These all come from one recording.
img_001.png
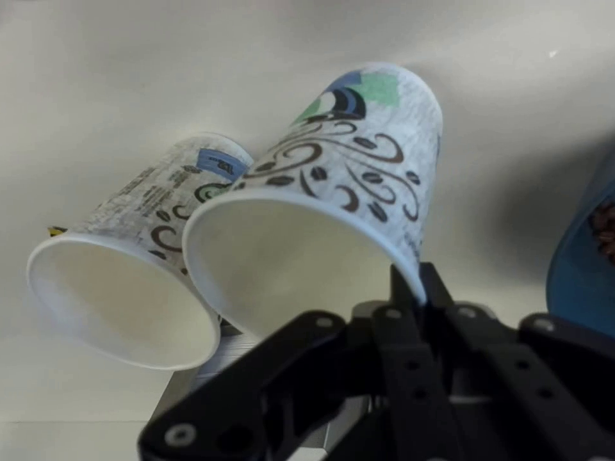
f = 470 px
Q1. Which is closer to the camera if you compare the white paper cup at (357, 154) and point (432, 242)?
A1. white paper cup at (357, 154)

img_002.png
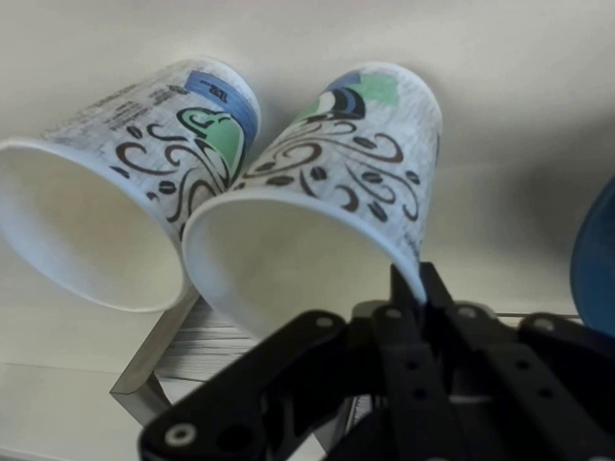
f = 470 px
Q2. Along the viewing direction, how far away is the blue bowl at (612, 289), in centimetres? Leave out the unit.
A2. 22.4

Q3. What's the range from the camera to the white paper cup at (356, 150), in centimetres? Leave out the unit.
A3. 16.1

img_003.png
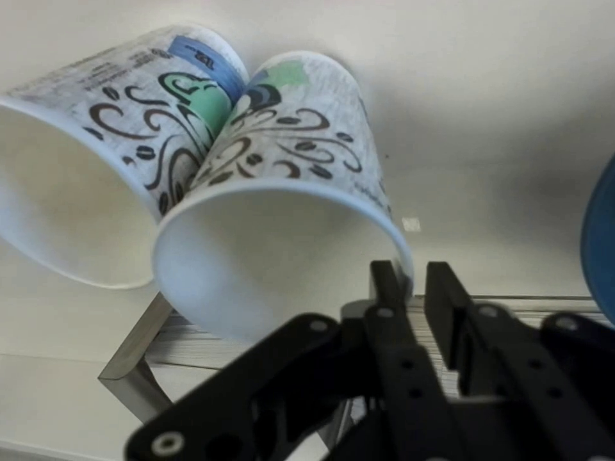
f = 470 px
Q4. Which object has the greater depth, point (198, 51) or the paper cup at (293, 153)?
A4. point (198, 51)

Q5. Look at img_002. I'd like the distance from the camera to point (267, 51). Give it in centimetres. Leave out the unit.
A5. 23.9

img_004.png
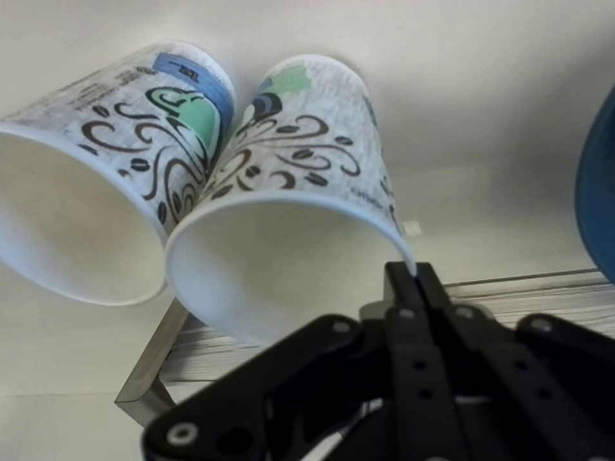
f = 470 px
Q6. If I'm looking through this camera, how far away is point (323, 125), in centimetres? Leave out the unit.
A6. 16.6

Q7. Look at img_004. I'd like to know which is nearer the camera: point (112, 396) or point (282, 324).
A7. point (282, 324)

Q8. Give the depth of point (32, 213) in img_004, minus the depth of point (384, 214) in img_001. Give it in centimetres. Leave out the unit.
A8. 6.5

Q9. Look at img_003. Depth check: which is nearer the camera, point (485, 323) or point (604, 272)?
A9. point (485, 323)

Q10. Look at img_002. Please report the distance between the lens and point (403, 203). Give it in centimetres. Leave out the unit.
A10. 15.4

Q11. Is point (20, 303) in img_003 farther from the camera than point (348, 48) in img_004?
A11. Yes.

